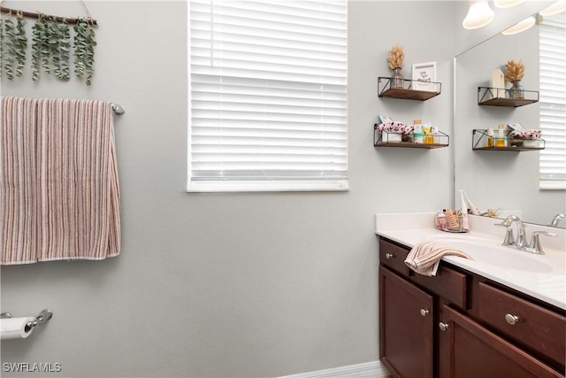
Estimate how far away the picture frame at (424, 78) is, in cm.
149.6
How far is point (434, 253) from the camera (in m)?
1.026
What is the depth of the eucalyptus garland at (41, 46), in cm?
114.1
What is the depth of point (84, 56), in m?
1.173
